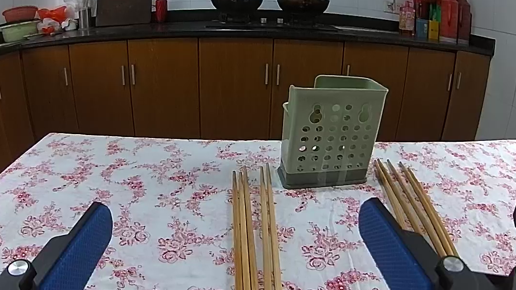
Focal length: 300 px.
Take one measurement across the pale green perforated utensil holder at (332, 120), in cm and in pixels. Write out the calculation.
Physical size ≈ 15.6 cm
Opposite edges: (329, 185), (337, 76)
Apparent size = √((337 - 329)² + (185 - 76)²) = 109 px
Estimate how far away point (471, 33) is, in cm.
162.6
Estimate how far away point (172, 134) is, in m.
1.642
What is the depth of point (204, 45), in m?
1.472
